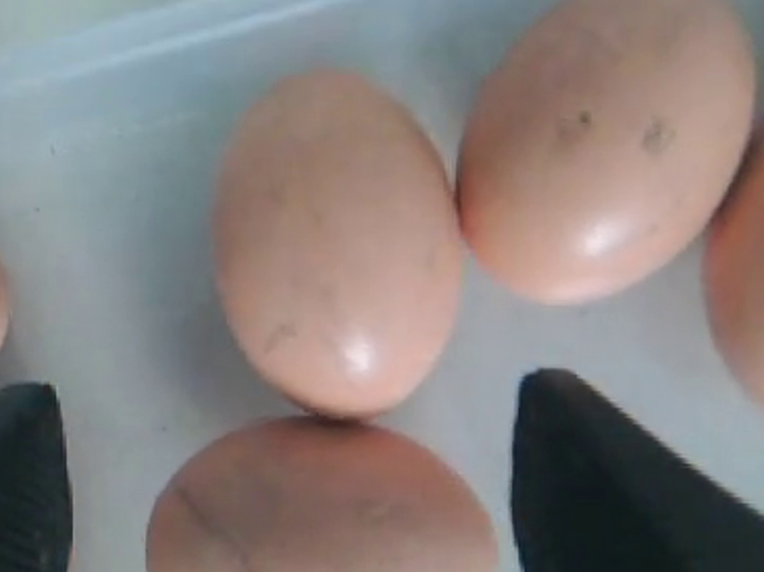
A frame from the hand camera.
Prompt: In the real world, how wide is the brown egg near column 606, row 130?
Response: 5.6 cm

